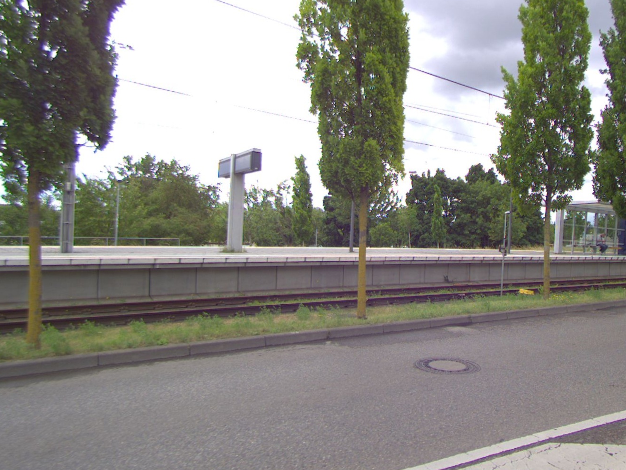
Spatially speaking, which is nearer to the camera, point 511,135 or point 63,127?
point 63,127

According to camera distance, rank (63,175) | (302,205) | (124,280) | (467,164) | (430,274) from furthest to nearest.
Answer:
(467,164) > (302,205) > (430,274) > (124,280) > (63,175)

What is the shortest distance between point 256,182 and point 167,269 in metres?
19.0

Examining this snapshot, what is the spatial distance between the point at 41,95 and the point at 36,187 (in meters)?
1.73

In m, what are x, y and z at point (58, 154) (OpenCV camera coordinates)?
(-3.23, -0.99, 6.39)

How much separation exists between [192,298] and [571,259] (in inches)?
734

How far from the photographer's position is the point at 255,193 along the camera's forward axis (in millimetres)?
29827

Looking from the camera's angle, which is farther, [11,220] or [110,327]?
[11,220]

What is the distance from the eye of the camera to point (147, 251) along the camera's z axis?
13718mm

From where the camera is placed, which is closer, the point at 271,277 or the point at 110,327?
the point at 110,327

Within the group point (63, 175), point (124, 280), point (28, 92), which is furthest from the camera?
point (124, 280)

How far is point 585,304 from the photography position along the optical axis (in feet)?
33.4

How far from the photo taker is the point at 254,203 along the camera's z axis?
1150 inches

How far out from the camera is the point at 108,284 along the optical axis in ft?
41.1

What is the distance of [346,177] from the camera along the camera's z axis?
9.11 metres

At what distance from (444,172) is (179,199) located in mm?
29233

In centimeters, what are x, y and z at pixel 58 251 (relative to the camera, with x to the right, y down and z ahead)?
(-652, 42, 1287)

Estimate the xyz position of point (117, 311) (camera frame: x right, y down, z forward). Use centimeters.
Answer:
(-436, 167, 1105)

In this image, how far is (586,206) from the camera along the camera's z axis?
26.1 meters

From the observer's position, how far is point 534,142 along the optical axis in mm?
11053

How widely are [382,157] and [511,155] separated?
4.89 meters

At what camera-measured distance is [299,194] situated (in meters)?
32.9

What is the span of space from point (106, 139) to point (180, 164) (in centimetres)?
4397
